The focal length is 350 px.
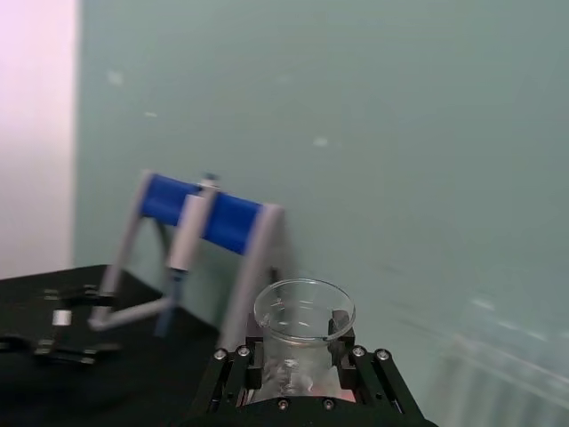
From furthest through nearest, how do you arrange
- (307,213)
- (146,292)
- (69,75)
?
(69,75) → (146,292) → (307,213)

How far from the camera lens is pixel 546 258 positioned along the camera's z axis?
1.079ft

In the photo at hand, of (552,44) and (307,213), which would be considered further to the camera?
(307,213)

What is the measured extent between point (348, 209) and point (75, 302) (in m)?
0.351

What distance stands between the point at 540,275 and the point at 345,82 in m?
0.307

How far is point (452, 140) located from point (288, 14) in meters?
0.300

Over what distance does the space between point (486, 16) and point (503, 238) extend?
8.82 inches

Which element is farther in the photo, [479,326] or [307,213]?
[307,213]

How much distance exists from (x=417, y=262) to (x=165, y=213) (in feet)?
1.203

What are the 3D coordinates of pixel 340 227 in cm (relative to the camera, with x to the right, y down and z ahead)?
(7.7, 1.8, 47.0)

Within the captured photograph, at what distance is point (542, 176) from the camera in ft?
1.072

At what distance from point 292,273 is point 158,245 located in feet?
1.184

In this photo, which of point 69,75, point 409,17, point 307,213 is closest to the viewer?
point 409,17

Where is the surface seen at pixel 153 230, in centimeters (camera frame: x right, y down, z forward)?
(-28.0, 3.7, 75.8)

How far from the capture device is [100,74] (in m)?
0.861

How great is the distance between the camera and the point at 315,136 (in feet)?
1.592

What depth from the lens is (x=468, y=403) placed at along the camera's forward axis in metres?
0.374

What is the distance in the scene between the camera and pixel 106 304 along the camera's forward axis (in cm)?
43.1

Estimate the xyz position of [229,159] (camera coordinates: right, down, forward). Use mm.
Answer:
(-89, -92, 595)

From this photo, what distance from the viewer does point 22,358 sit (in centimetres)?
47.9

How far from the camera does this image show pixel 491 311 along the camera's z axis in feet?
1.176

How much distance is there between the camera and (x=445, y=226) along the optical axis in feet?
1.260

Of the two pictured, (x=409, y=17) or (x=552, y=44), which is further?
(x=409, y=17)
